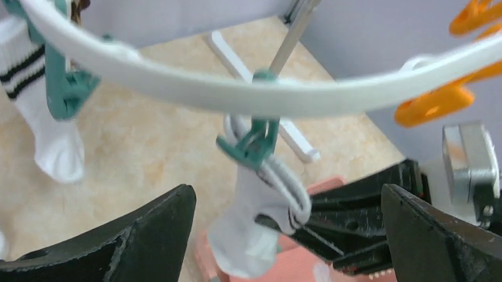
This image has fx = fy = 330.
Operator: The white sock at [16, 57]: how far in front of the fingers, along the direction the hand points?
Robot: Around 0.122 m forward.
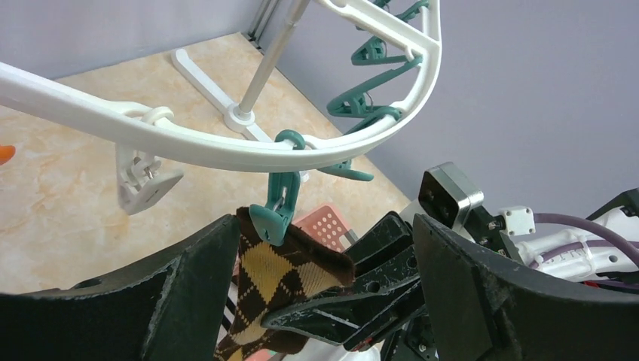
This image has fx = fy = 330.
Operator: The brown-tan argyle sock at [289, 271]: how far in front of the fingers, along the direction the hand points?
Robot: Around 0.010 m forward.
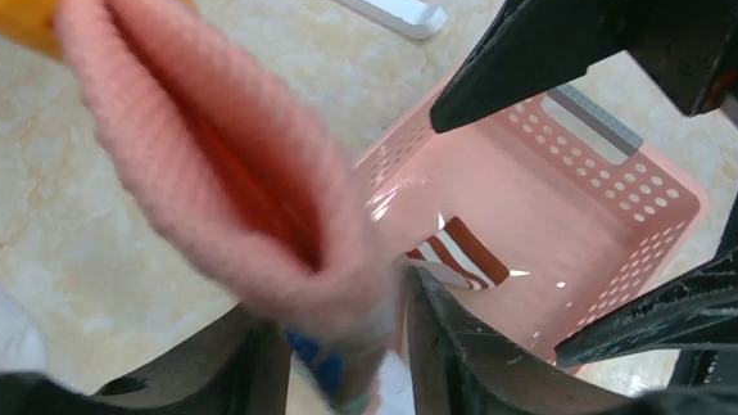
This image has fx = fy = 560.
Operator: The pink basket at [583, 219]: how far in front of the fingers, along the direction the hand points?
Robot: Around 0.220 m forward.
